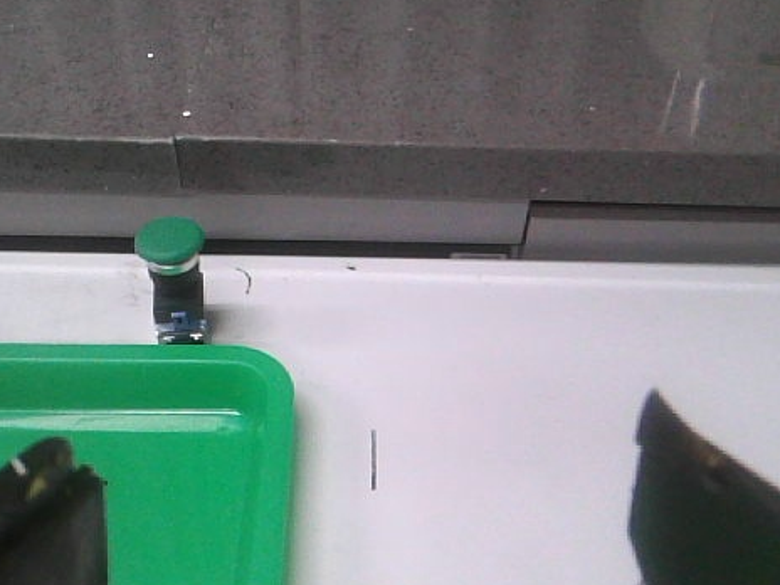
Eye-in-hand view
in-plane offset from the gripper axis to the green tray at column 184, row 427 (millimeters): 92 left, then 170 down
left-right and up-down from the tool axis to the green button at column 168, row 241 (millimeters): 102 left, then 77 down
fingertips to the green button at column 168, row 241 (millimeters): 357
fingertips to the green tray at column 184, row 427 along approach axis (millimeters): 292
